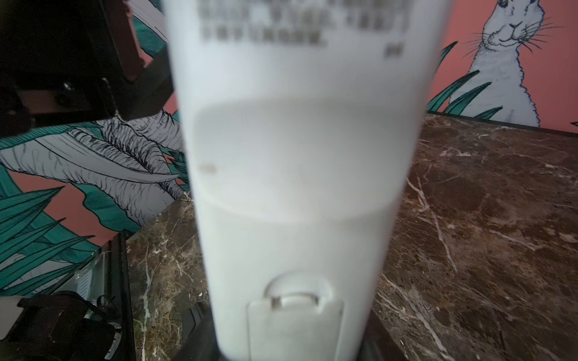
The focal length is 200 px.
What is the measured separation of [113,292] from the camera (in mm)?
452

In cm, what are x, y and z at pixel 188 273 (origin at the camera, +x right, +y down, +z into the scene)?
(-19.7, 16.5, 41.0)

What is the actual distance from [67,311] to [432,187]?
593mm

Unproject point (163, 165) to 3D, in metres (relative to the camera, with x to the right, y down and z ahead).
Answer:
(-0.366, -0.060, 0.601)

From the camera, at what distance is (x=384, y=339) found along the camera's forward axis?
0.063 meters

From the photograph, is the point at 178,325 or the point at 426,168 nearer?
the point at 178,325

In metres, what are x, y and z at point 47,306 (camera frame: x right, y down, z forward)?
(-0.340, 0.158, 0.287)

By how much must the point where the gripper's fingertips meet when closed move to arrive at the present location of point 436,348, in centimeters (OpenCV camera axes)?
(4.5, -0.6, -3.5)

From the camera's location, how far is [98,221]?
0.558 metres

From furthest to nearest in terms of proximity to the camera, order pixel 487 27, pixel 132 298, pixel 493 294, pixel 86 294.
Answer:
pixel 86 294 → pixel 132 298 → pixel 487 27 → pixel 493 294

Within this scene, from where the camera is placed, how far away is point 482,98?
1.292ft

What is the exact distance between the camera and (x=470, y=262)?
0.848 ft

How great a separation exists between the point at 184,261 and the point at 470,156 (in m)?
0.575

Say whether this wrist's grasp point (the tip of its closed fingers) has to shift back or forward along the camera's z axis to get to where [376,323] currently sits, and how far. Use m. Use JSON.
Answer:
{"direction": "back", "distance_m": 0.026}

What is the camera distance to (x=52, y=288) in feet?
1.782

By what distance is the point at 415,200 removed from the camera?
33.5cm

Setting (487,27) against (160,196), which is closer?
(487,27)

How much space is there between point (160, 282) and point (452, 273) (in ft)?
1.670

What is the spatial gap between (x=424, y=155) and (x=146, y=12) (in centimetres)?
66.3

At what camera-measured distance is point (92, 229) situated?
557mm

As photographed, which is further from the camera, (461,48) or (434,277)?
(461,48)

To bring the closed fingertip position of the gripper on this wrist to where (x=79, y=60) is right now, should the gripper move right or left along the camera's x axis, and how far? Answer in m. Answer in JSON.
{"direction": "left", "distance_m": 0.092}

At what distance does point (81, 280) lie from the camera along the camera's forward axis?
509 mm

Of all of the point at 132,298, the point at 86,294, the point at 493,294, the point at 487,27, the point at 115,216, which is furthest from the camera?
the point at 115,216

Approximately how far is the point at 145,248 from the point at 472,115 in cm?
80.1

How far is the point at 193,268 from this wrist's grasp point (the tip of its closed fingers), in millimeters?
387
